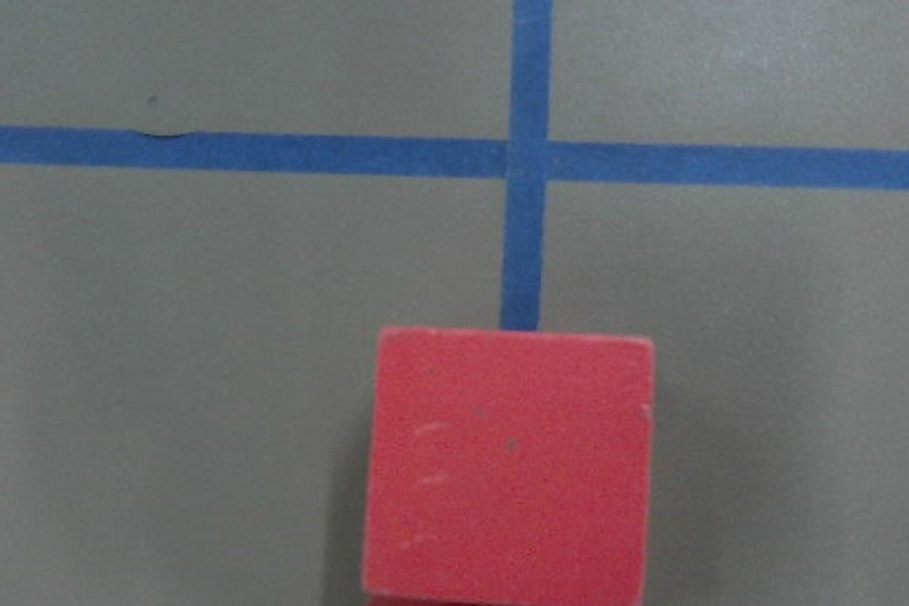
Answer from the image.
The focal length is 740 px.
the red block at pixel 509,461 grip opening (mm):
50
